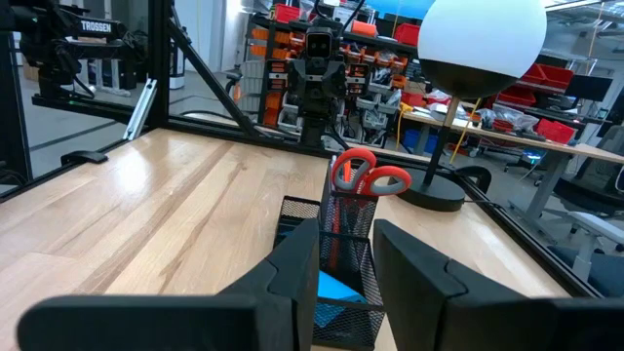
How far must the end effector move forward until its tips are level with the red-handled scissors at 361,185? 0.207 m
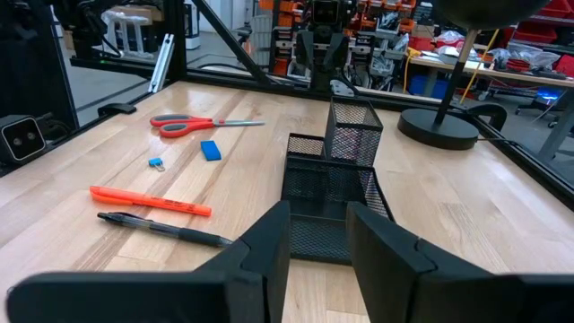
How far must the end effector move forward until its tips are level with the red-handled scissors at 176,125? 0.370 m
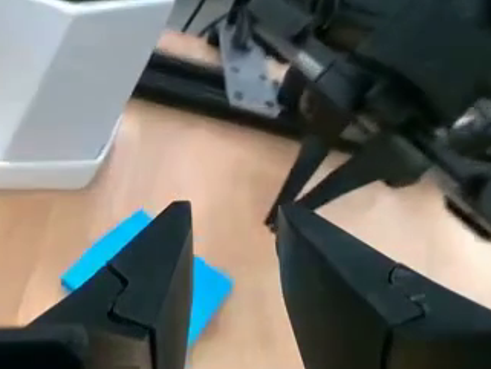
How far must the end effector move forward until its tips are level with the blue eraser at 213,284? 0.148 m
